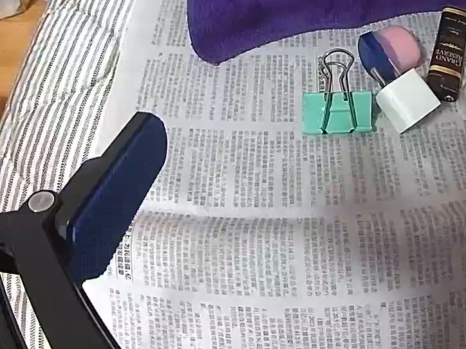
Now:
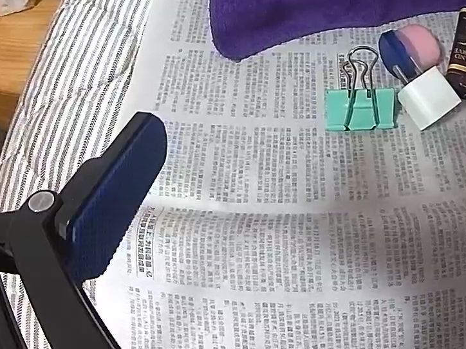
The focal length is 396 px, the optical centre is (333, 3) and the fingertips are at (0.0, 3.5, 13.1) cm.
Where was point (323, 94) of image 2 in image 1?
[301, 97]
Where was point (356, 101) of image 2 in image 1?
[333, 105]
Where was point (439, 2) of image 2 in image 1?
[422, 2]
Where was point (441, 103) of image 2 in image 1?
[419, 106]
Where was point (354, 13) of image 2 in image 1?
[334, 14]
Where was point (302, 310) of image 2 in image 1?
[277, 314]
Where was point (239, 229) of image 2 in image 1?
[214, 233]
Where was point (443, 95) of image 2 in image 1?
[421, 98]
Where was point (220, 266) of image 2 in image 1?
[196, 269]
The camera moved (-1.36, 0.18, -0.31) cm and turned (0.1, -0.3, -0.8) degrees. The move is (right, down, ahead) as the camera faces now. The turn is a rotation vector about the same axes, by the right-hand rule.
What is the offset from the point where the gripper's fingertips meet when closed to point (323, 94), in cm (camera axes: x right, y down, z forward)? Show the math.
In image 1: (301, 97)
Lens distortion: small
With the camera's turn undone = (301, 97) rotated by (-0.1, 0.3, 0.8) degrees = (302, 97)
Disparity in x = 302 - 323 = -21 px
Pixels from centre = 302 - 333 = -31 px
Depth = (focal length * move right - pixels from centre * move ahead) / disparity = (396 * (-1.36) - (-31) * (-0.31)) / (-21) = (-538.56 - 9.61) / (-21) = -548.17 / (-21) = 26.1 cm
Right of the camera = (x - centre x) * depth / focal length = (323 - 333) * 26.1 / 396 = -0.7 cm
Down from the camera = (y - centre y) * depth / focal length = (94 - 3) * 26.1 / 396 = 6.0 cm
From the fingertips = (right, down, depth) - fingertips = (-0.7, 6.0, 26.1) - (0.0, 3.5, 13.1) = (-0.7, 2.5, 13.0) cm
Is that point where the fingertips would close? no
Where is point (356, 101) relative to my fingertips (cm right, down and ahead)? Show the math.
In image 1: (333, 105)
Lens distortion: small
With the camera's turn undone = (333, 105) rotated by (-0.1, 0.3, 0.8) degrees = (334, 106)
Disparity in x = 334 - 356 = -22 px
Pixels from centre = 334 - 333 = 1 px
Depth = (focal length * move right - pixels from centre * move ahead) / disparity = (396 * (-1.36) - 1 * (-0.31)) / (-22) = (-538.56 - (-0.31)) / (-22) = -538.25 / (-22) = 24.5 cm
Right of the camera = (x - centre x) * depth / focal length = (356 - 333) * 24.5 / 396 = 1.4 cm
Down from the camera = (y - centre y) * depth / focal length = (101 - 3) * 24.5 / 396 = 6.1 cm
From the fingertips = (right, down, depth) - fingertips = (1.4, 6.1, 24.5) - (0.0, 3.5, 13.1) = (1.4, 2.6, 11.4) cm
Is that point where the fingertips would close? no
